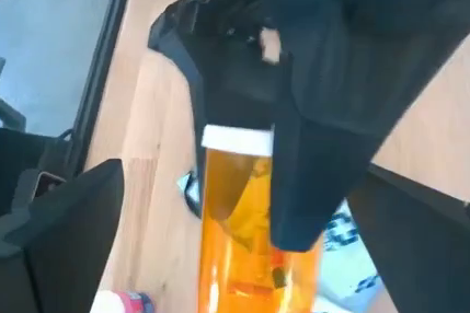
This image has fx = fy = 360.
Teleop check: in the wrist view, should I jog up or down to line up with the orange bottle, and how far (centimeters)? 2.7 cm down
How far should the hand move laterally to line up with the orange bottle (centimeters)? 0.8 cm right
distance from camera to the orange bottle (centimeters)? 10.8 cm
